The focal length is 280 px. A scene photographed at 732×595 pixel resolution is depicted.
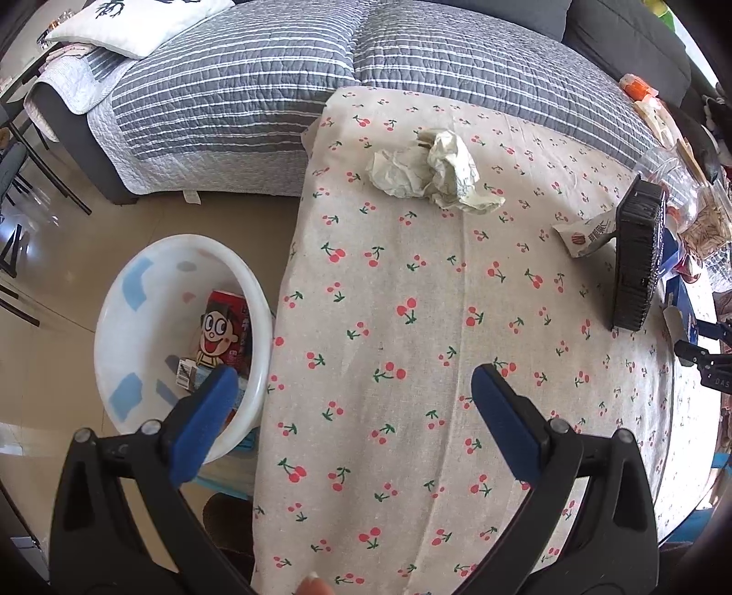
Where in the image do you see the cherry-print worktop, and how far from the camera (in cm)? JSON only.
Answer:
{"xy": [389, 284], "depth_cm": 18.9}

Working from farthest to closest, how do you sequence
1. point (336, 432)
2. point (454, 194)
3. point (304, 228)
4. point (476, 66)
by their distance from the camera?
point (476, 66)
point (304, 228)
point (454, 194)
point (336, 432)

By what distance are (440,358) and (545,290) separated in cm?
10.7

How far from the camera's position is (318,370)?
0.17 meters

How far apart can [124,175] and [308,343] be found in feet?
2.07

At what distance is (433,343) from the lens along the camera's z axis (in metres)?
0.17

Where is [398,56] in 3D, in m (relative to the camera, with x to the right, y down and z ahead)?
(0.056, -0.298, 0.267)

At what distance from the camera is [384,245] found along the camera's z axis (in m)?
0.20

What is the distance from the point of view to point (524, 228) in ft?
0.68

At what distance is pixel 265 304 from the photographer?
0.19m

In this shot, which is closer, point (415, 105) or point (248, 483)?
point (415, 105)

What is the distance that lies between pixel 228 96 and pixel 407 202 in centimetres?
31.8

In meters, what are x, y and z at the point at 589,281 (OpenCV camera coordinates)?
(0.213, -0.006, 0.188)

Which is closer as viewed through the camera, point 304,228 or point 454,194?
point 454,194

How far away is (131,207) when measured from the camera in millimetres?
623

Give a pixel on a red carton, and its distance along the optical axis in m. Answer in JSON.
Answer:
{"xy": [224, 330], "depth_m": 0.261}

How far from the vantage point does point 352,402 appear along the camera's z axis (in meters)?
0.16

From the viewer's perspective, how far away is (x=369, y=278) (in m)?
0.19

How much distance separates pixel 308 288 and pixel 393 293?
0.06 metres
